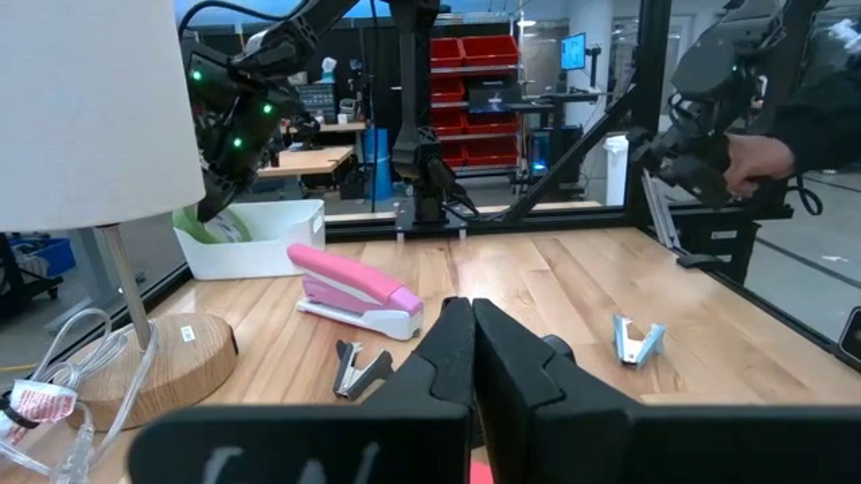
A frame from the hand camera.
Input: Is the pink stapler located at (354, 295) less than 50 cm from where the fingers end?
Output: Yes.
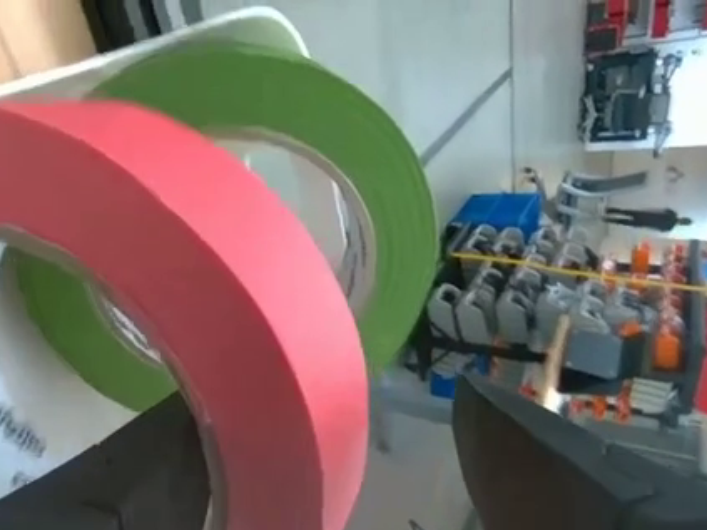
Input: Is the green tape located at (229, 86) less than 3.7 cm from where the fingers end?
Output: No.
